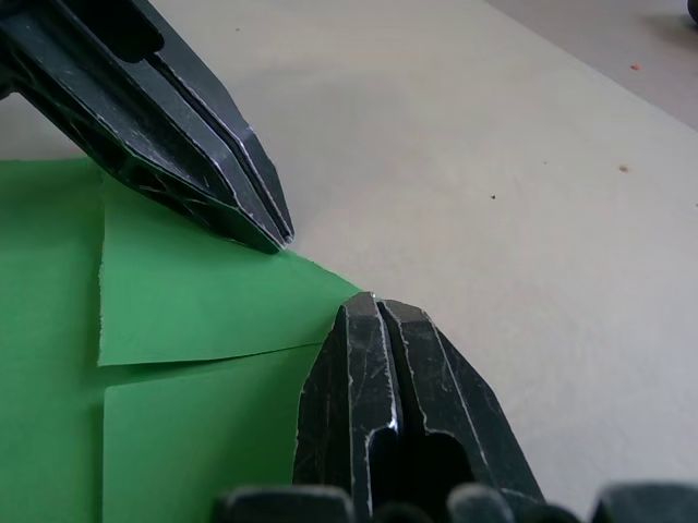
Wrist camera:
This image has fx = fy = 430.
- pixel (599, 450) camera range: 9 cm.
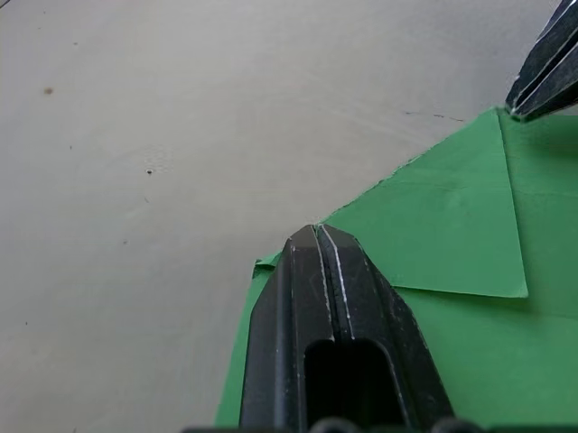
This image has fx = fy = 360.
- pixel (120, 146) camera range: 13 cm.
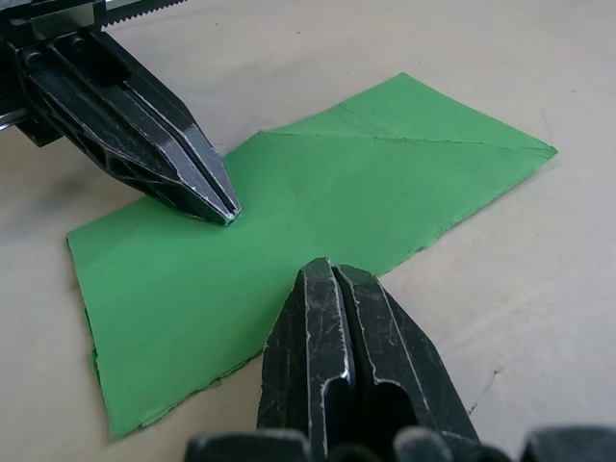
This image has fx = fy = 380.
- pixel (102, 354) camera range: 10 cm.
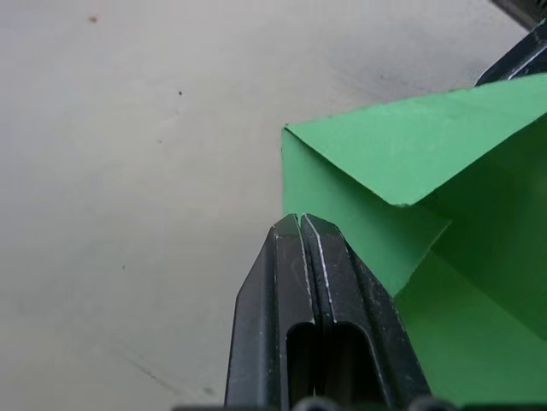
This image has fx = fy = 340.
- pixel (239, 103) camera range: 15 cm.
